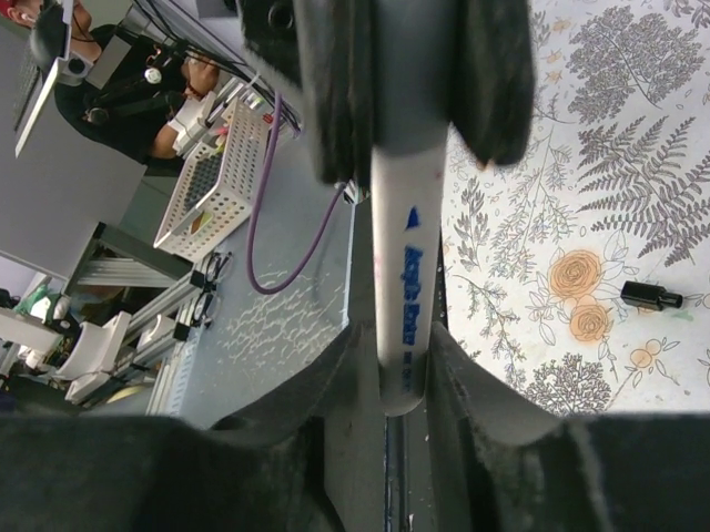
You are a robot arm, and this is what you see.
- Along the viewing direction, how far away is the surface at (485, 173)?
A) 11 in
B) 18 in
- B) 18 in
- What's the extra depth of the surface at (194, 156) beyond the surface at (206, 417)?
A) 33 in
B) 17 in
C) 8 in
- B) 17 in
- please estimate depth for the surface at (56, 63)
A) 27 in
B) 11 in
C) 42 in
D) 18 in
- A) 27 in
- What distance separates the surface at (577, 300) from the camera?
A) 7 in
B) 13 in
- B) 13 in
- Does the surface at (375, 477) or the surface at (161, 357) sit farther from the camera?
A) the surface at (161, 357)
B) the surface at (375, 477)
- A) the surface at (161, 357)
